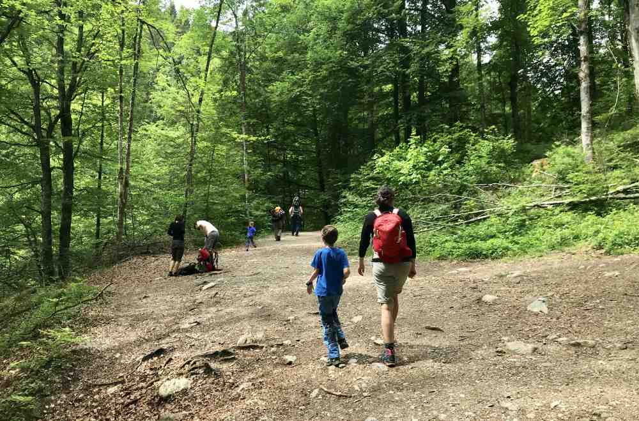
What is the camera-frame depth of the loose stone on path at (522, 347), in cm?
410.9
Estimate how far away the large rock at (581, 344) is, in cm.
404.3
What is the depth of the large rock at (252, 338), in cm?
533.2
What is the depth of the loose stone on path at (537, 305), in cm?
532.8
